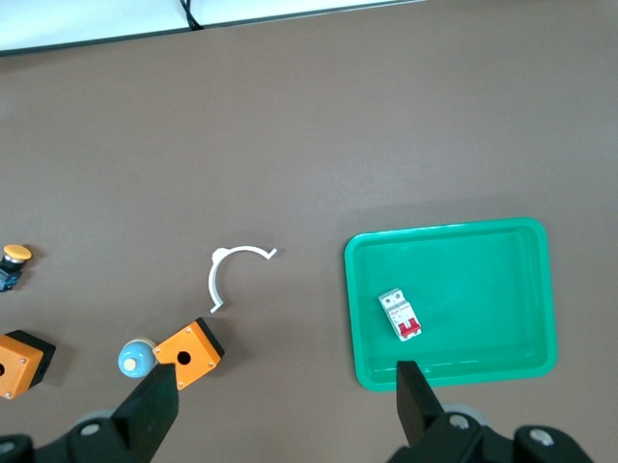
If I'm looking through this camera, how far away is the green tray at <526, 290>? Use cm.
63.1 cm
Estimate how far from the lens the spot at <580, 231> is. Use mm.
629 mm
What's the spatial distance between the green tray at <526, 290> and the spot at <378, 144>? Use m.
0.355 m
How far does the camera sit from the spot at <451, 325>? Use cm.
63.6 cm
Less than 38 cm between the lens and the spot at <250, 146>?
No
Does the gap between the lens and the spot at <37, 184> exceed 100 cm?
No
